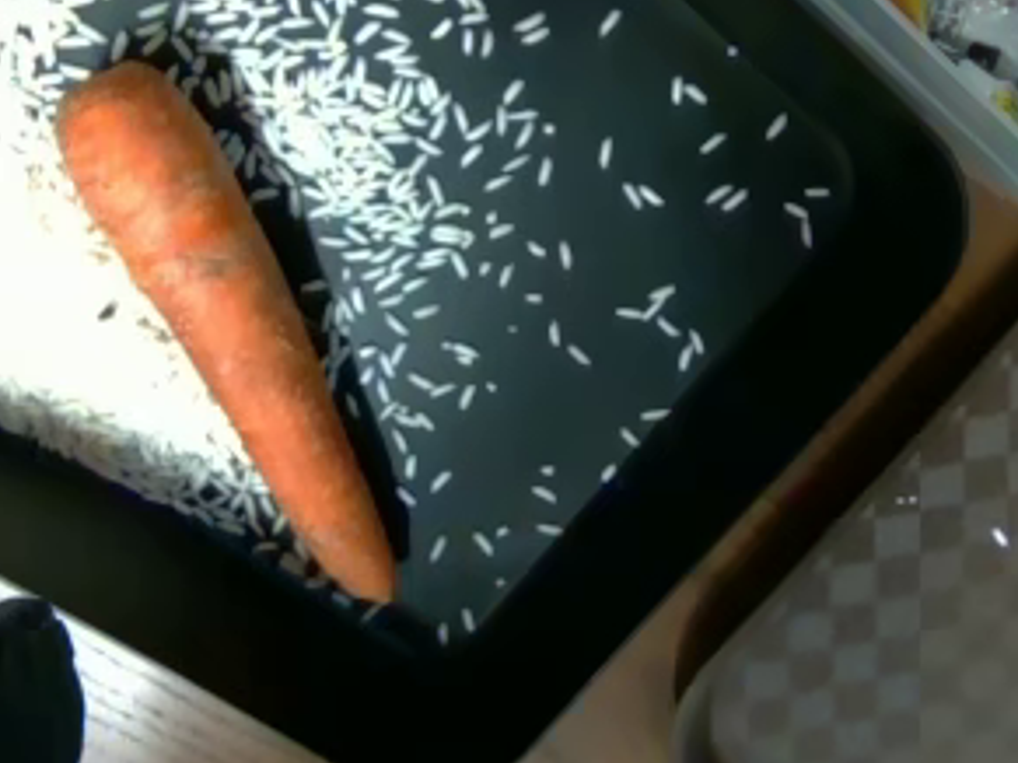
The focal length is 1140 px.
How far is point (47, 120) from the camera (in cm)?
23.8
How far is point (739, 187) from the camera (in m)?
0.27
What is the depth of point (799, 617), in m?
0.31
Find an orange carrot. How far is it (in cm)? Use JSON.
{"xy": [145, 162], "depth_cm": 21.8}
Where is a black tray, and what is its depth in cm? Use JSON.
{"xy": [425, 712], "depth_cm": 28.3}
